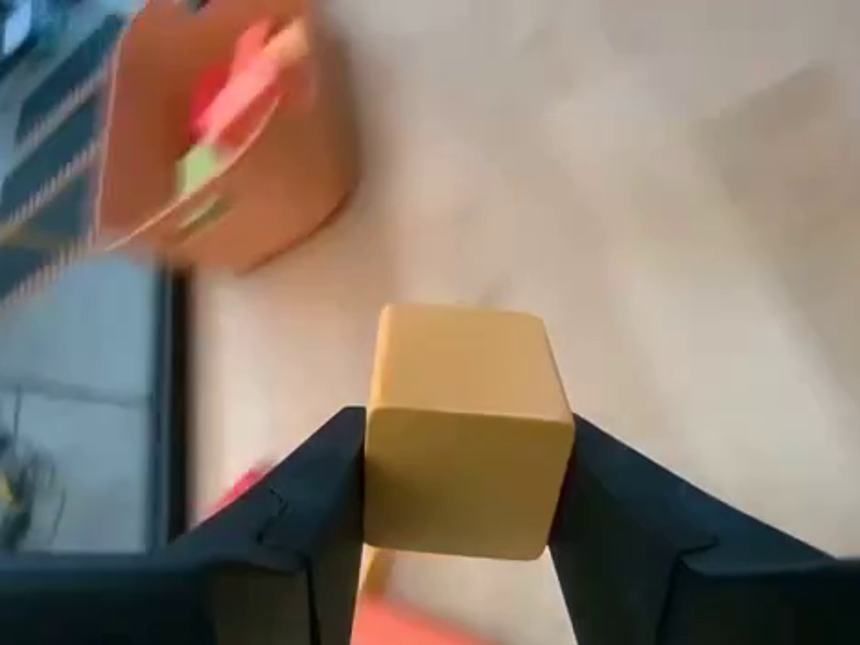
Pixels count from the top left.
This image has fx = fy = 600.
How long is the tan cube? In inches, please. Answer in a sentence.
The actual length of the tan cube is close to 1.6 inches.

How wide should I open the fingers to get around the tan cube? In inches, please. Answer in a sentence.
Measured across, the tan cube comes to 1.1 inches.

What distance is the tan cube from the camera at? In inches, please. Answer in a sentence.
The tan cube appears at a camera distance of 3.2 inches.

